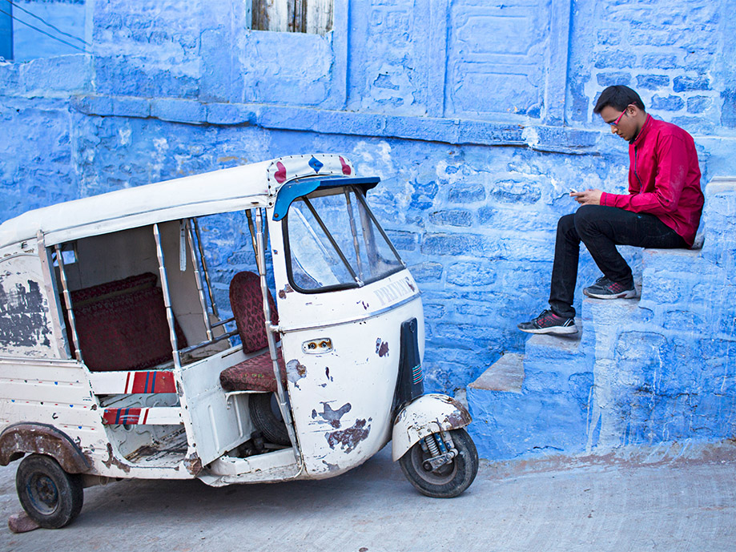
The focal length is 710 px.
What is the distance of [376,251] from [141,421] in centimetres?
171

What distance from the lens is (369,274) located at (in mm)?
4164

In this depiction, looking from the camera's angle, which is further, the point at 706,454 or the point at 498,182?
the point at 498,182

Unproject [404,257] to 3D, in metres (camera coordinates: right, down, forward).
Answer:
(0.32, -0.16, 6.12)

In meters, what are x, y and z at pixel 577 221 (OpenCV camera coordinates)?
(1.34, -0.35, 4.51)

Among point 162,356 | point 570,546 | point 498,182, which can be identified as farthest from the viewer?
point 498,182

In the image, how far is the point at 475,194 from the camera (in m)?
5.92

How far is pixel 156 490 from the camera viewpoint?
16.1 ft

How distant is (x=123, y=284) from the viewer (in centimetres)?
493

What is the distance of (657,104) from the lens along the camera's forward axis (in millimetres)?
5526

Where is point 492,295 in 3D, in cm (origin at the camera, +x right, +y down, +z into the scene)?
(104, 16, 591)

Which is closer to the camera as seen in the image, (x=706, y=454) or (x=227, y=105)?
(x=706, y=454)

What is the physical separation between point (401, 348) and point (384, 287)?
0.37 meters

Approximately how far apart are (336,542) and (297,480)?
0.84m

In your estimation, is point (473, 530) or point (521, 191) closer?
point (473, 530)

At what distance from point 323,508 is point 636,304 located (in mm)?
2304

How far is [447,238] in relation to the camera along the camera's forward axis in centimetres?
602

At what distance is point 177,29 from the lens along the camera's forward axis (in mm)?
6407

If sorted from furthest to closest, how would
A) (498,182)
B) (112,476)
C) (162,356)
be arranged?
(498,182)
(162,356)
(112,476)

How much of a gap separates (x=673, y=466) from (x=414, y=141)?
10.5 ft

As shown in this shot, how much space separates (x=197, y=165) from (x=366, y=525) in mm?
3832

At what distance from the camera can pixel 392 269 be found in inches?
173

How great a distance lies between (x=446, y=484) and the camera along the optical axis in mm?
4176
